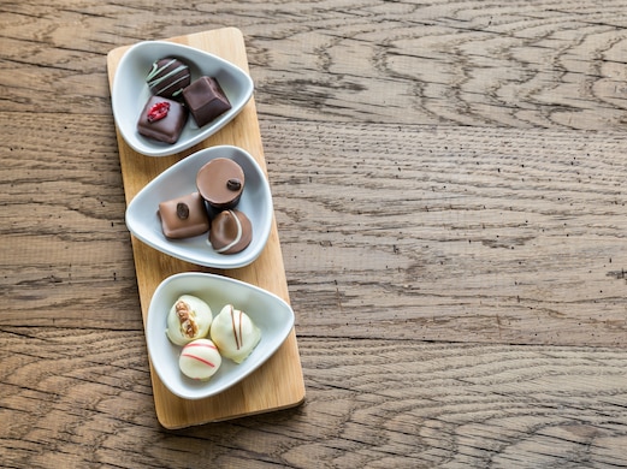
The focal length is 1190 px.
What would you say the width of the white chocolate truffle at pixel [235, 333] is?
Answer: Just about 1.4 inches.
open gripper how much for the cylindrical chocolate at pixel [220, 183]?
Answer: Around 1.3 inches across.
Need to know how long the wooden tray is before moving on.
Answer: Around 10.4 inches long.
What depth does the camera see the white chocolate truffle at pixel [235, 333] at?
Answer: The camera is 30.6 inches from the white chocolate truffle at pixel [235, 333].
